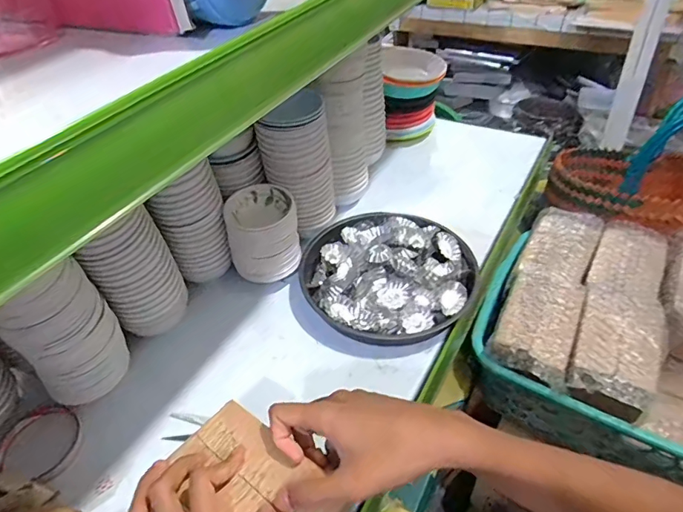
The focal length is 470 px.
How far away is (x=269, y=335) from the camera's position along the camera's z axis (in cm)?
56.4

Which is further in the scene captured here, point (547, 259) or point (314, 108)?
point (547, 259)

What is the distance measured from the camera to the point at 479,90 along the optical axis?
2370 mm

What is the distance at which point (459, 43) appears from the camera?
2.253m

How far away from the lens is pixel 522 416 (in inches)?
26.02

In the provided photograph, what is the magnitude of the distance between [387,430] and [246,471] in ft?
0.395

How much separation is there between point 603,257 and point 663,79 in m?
1.755

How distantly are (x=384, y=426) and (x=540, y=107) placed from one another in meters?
2.016

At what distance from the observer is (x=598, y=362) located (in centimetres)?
55.3

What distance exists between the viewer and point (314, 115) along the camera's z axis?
56.7cm

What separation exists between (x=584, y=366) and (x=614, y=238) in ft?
0.777

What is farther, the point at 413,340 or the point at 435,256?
the point at 435,256

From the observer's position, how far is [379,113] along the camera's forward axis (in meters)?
0.747

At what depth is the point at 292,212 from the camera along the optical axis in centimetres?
58.5

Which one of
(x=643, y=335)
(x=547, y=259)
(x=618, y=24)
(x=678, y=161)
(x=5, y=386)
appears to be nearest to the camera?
(x=5, y=386)

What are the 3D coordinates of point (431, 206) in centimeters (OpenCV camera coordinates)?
(17.7, -9.8, 93.5)

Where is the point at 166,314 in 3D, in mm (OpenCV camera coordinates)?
(-215, 71, 559)

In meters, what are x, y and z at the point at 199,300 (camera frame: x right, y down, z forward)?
(-0.184, 0.057, 0.592)

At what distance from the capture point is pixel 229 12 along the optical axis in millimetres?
264

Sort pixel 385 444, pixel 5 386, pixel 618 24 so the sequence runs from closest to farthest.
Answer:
pixel 385 444, pixel 5 386, pixel 618 24

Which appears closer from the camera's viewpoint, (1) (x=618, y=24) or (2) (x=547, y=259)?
(2) (x=547, y=259)

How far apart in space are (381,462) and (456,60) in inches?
91.21

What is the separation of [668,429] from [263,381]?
19.05 inches
